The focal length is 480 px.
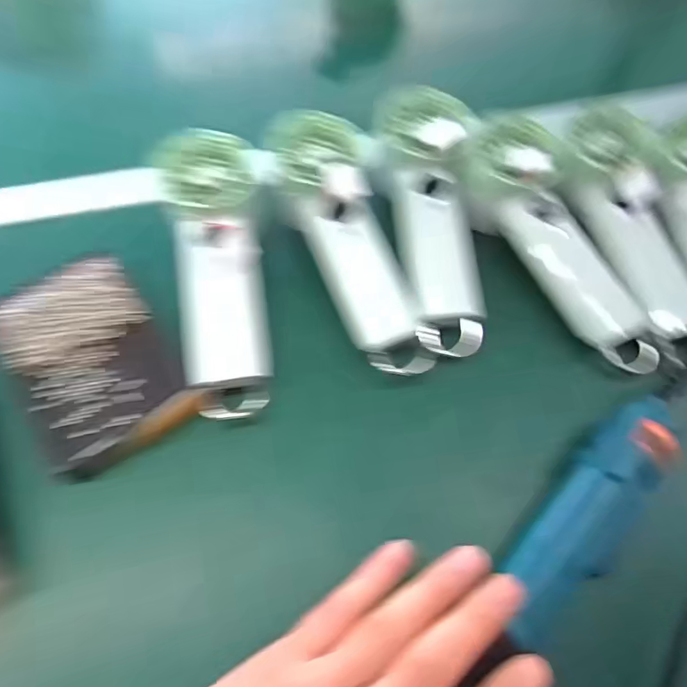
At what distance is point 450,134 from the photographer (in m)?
0.331

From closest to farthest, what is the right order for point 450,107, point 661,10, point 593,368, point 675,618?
point 675,618
point 593,368
point 450,107
point 661,10

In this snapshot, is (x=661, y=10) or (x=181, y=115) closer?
(x=661, y=10)

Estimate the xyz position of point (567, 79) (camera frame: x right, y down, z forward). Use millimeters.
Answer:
(363, -429, 784)

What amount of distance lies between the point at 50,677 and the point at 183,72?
1.192 m

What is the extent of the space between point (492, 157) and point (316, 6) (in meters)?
0.940

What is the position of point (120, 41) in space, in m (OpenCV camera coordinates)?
(-0.503, -0.681, 1.091)

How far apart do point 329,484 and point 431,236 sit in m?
0.303

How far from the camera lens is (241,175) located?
0.333 metres

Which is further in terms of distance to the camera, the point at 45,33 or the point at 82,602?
the point at 45,33

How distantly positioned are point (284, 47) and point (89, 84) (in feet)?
1.555

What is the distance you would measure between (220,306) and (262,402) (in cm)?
7.0

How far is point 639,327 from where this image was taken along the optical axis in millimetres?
317

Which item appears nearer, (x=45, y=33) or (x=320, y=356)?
(x=320, y=356)

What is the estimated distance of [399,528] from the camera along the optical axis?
0.485m

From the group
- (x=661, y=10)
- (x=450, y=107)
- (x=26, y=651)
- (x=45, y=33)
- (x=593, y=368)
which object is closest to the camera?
(x=593, y=368)

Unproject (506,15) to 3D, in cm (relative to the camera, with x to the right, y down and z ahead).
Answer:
(27.8, -55.9, 82.4)

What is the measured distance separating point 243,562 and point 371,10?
1.061 meters

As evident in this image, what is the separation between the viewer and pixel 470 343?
1.053 ft

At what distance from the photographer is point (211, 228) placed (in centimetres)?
31.7

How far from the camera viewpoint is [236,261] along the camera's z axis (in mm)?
319

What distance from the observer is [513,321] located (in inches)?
14.65

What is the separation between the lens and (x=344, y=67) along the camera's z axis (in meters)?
1.094
